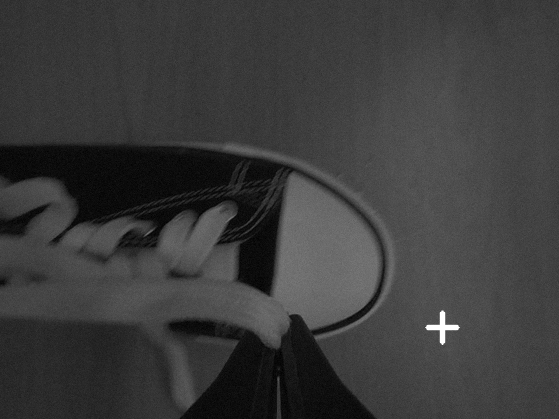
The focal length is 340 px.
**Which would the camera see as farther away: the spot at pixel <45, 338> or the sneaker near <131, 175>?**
the spot at pixel <45, 338>

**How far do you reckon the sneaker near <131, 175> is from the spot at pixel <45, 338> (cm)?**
9.8 cm

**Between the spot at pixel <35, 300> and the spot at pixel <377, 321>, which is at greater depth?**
the spot at pixel <377, 321>

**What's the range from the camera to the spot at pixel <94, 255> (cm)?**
13.0 cm

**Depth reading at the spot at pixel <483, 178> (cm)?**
19.5 cm

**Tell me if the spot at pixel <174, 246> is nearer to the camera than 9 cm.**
no

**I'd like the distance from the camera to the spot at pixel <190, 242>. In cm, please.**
13.0 cm

